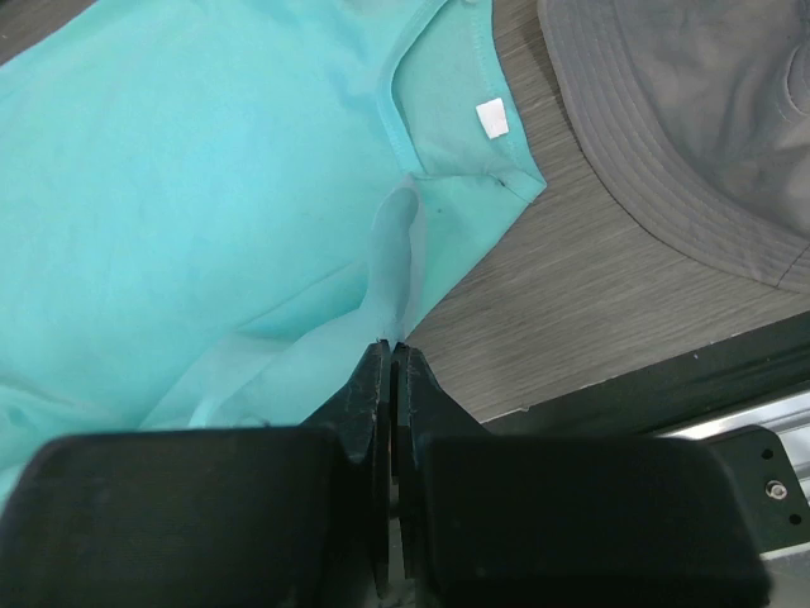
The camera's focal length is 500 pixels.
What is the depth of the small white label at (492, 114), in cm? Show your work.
Real size: about 2.4 cm
Edge pixels: (487, 101), (501, 134)
Size in the image = sqrt((501 - 487)^2 + (134 - 101)^2) = 36 px
Depth = focal length * real size / size in the image = 500 * 2.4 / 36 = 33.3 cm
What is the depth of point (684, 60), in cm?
23.5
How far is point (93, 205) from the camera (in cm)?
40.0
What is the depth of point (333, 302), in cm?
35.5
